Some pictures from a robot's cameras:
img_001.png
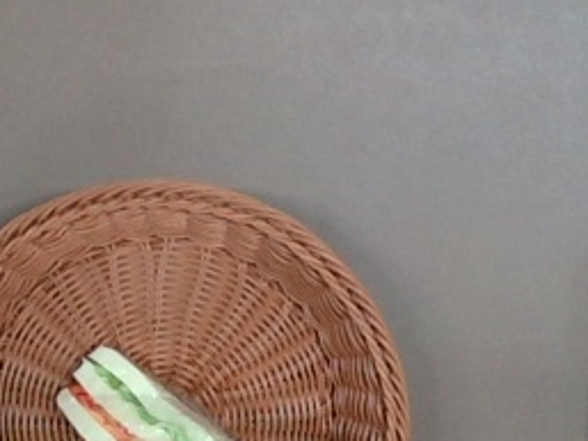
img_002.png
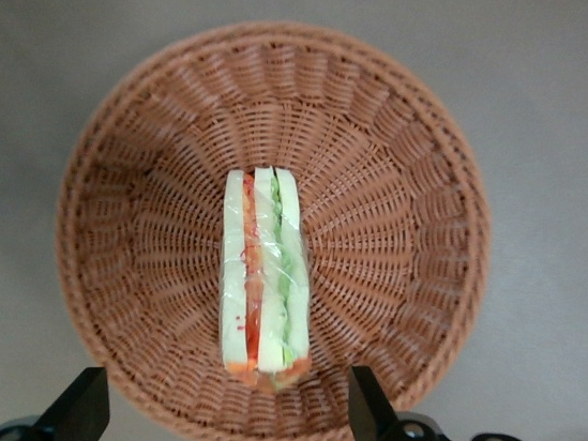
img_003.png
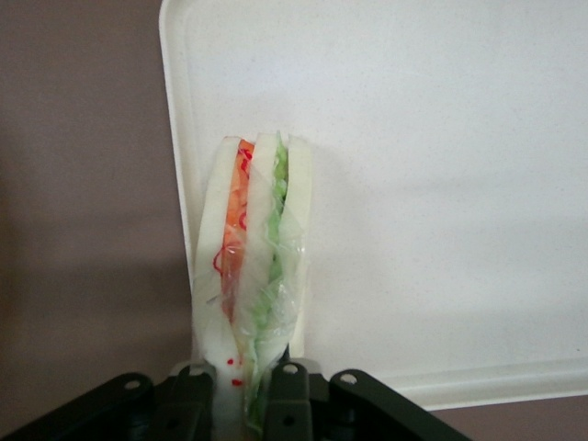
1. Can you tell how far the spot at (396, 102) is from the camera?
20.9 cm
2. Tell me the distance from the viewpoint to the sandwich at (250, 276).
13.2 cm
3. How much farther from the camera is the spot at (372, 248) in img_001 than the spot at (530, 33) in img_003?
36.0 cm
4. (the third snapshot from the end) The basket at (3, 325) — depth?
52.6 cm
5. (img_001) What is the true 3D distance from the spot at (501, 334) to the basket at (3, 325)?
31.3 cm
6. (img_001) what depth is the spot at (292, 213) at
55.7 cm
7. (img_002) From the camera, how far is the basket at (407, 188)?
30.7 cm
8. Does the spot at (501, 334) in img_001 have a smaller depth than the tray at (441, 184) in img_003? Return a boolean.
false
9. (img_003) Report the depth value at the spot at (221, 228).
14.3 cm
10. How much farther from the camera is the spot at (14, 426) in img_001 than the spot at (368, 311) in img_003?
31.1 cm
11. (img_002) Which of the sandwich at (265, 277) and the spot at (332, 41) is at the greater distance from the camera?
the spot at (332, 41)
